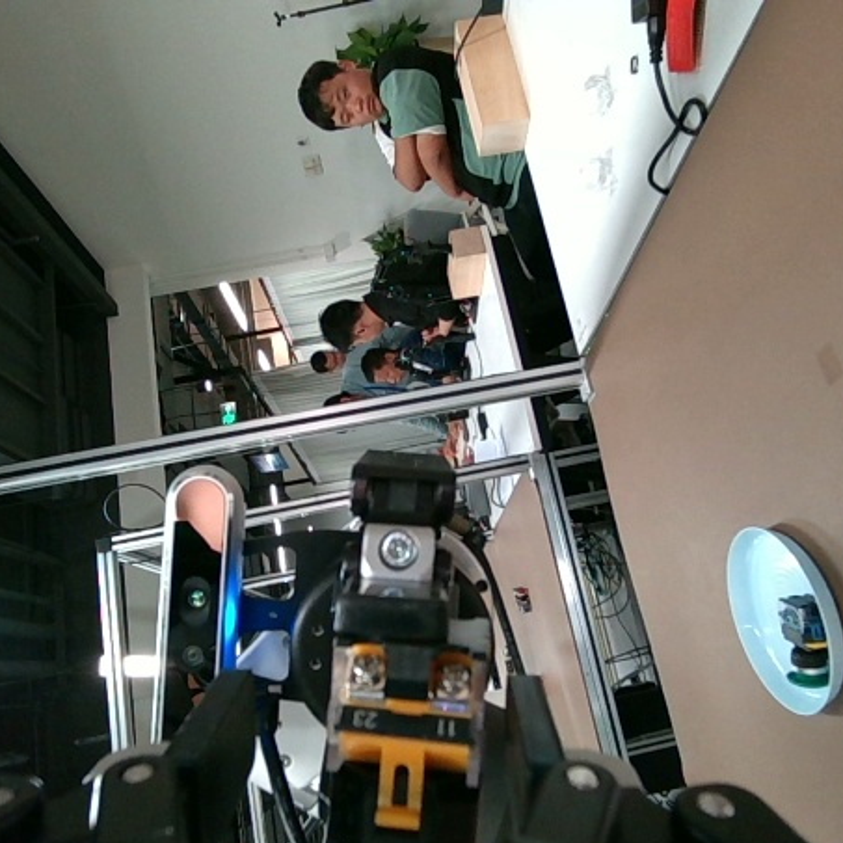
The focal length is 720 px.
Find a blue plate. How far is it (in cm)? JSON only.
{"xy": [769, 568], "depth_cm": 73.6}
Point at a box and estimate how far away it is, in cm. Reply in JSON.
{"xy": [468, 261], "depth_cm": 225.1}
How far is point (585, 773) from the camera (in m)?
0.113
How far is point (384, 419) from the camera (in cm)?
130.5
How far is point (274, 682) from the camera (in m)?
0.311
